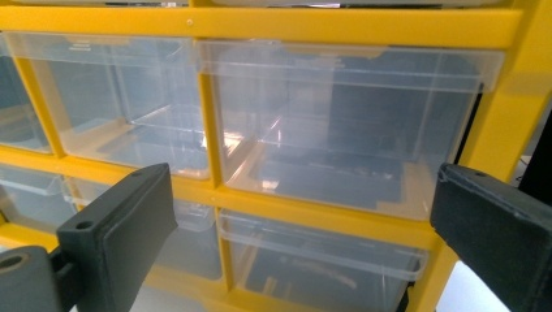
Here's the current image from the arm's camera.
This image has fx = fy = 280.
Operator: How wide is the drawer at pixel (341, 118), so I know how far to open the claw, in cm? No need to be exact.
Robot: 11 cm
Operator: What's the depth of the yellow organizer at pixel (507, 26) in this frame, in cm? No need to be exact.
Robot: 9 cm
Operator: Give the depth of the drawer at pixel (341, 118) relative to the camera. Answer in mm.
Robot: 129 mm
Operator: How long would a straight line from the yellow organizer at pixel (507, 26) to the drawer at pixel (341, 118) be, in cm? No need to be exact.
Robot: 6 cm
